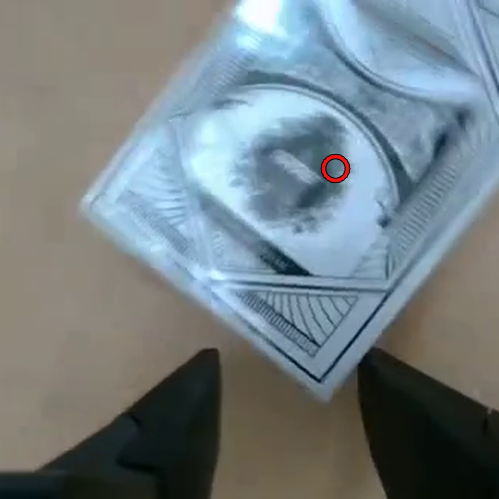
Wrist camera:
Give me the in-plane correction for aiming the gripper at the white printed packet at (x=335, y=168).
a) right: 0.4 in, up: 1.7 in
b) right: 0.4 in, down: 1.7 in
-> a
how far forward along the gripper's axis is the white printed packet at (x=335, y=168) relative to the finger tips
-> 0.2 in
